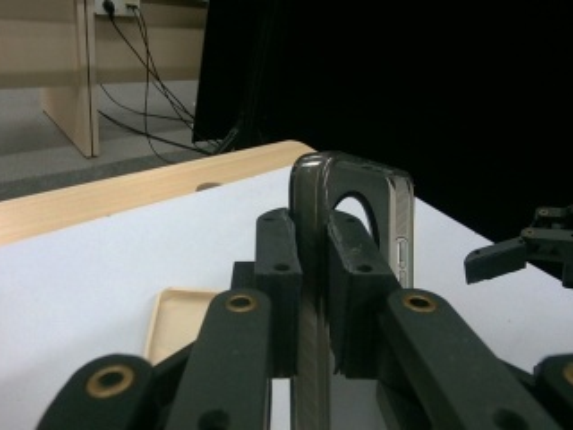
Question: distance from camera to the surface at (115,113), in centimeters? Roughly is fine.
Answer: 203 cm

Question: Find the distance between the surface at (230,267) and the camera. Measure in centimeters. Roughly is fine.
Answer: 38 cm

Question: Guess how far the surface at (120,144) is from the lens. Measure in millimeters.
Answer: 1823 mm

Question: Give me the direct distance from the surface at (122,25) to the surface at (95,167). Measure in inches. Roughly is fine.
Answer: 23 in

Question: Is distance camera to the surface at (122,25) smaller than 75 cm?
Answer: no

